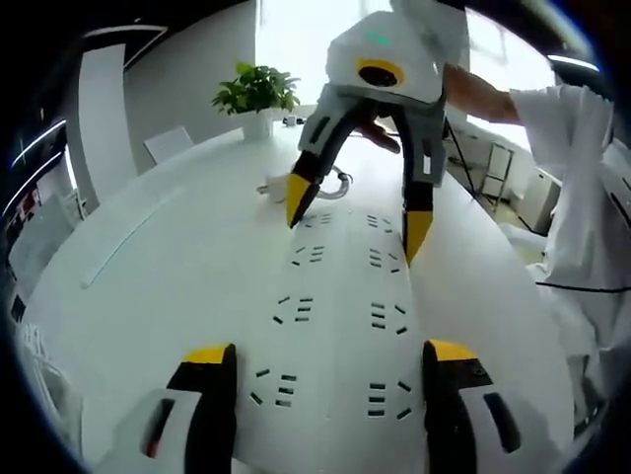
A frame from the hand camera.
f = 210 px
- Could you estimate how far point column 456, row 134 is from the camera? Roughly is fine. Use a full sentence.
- Measured from the camera, point column 456, row 134 is 175 centimetres away.
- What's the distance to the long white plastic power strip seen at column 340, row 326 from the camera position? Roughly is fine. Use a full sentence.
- From the look of it, the long white plastic power strip seen at column 340, row 326 is 10 centimetres from the camera.
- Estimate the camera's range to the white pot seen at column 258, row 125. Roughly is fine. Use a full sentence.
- Along the camera's viewing axis, the white pot seen at column 258, row 125 is 71 centimetres out.
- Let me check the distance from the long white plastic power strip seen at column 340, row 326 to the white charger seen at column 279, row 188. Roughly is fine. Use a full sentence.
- Measured in 3D, the distance from the long white plastic power strip seen at column 340, row 326 to the white charger seen at column 279, row 188 is 21 centimetres.
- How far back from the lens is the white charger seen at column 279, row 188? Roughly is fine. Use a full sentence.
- Relative to the camera, the white charger seen at column 279, row 188 sits at a depth of 26 centimetres.
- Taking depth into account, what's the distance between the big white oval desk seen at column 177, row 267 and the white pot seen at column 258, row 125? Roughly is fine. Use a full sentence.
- The 3D distance between the big white oval desk seen at column 177, row 267 and the white pot seen at column 258, row 125 comes to 74 centimetres.
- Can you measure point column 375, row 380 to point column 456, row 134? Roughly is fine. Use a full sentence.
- The estimated distance from point column 456, row 134 to point column 375, row 380 is 259 centimetres.
